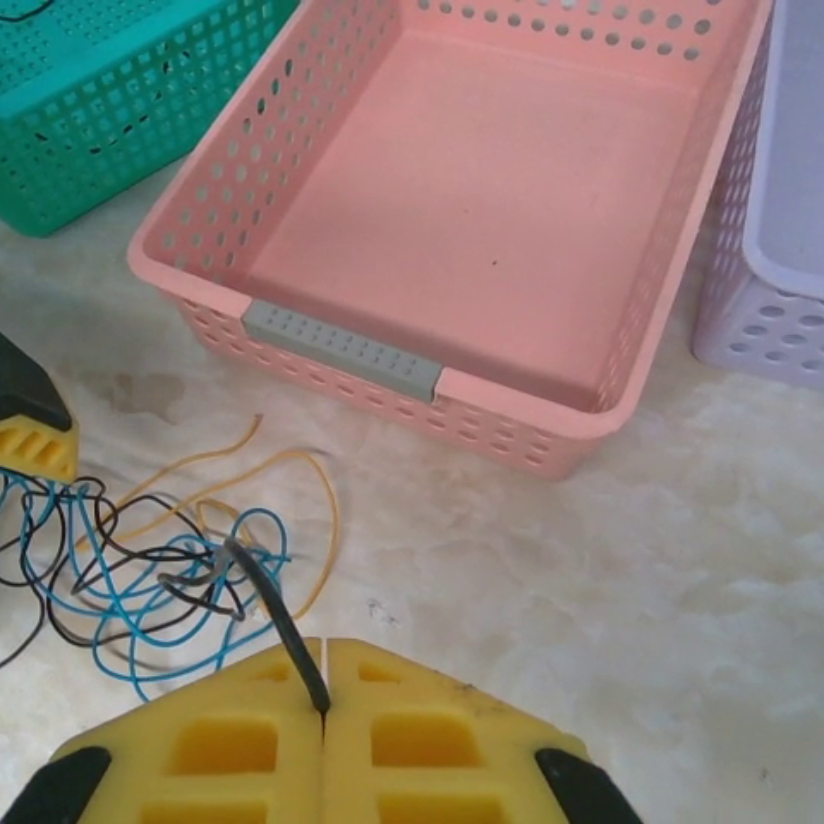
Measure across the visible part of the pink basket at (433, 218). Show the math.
Physical span ≈ 20.8 cm
Edge pixels: (238, 92), (689, 249)
Apparent span = sqrt((689 - 238)^2 + (249 - 92)^2) = 478 px
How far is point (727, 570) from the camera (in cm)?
27.8
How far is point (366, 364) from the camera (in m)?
0.246
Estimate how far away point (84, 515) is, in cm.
32.2
